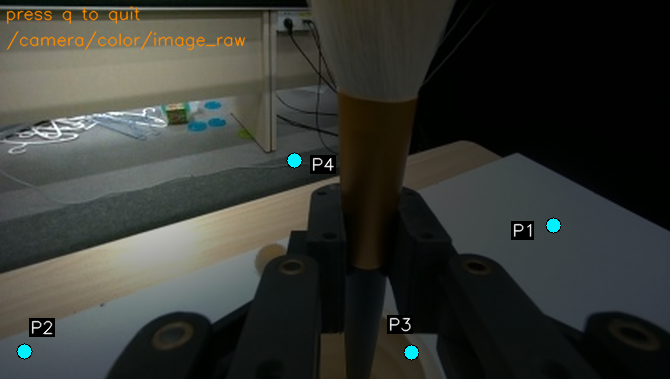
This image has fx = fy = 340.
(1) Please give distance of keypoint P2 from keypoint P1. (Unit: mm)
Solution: Around 530 millimeters.
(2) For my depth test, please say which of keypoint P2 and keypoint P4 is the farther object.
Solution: I think keypoint P4.
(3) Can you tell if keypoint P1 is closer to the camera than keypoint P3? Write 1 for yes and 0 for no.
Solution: 0
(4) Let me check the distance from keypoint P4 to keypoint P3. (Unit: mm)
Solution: That's roughly 1607 millimeters.
